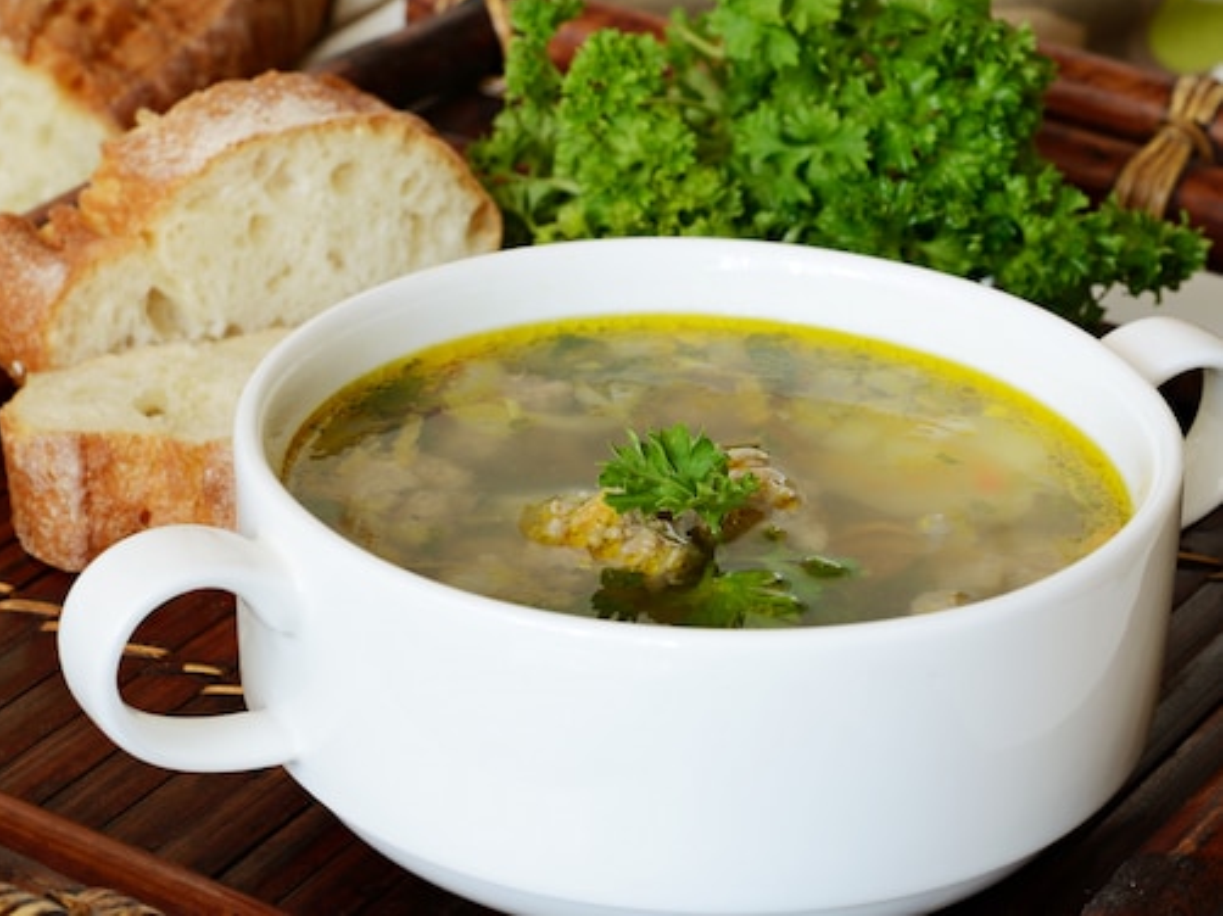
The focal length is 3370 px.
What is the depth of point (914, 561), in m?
0.422
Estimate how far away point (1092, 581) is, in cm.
39.8
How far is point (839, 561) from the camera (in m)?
0.421
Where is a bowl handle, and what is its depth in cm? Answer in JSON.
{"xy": [142, 595], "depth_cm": 40.4}
